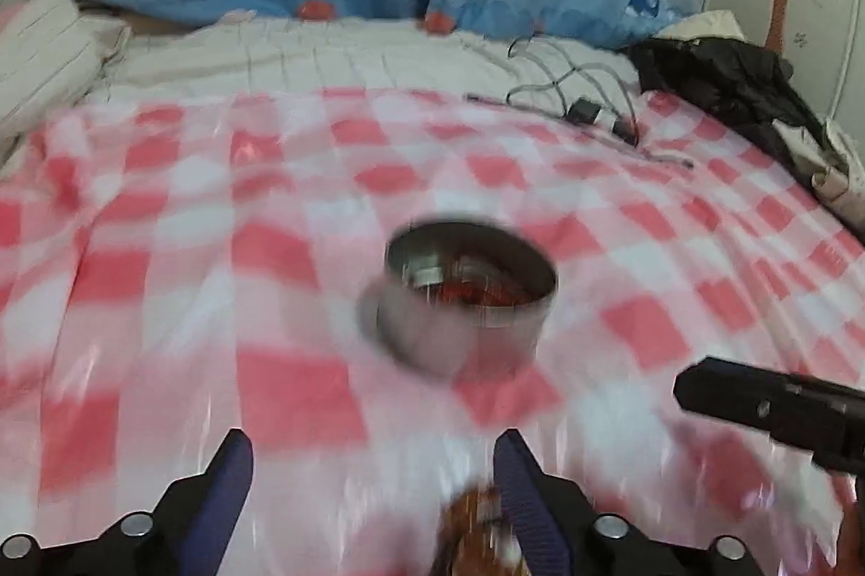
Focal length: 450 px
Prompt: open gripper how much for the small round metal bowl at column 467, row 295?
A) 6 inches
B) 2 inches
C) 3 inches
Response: C) 3 inches

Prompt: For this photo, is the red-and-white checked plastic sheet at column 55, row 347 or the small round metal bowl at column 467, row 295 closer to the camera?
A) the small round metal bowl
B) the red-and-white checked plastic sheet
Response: B) the red-and-white checked plastic sheet

